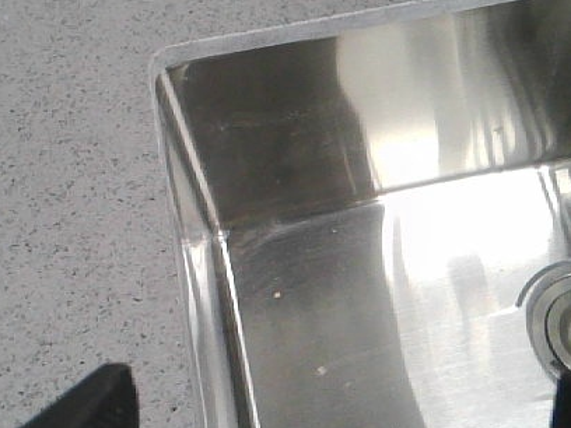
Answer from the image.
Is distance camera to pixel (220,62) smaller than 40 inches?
yes
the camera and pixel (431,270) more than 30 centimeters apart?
yes
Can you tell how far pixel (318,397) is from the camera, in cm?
about 51.0 centimeters
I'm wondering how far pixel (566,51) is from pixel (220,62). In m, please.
about 0.255 meters
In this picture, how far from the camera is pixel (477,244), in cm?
about 57.2 centimeters
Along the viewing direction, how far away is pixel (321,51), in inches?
about 17.9 inches
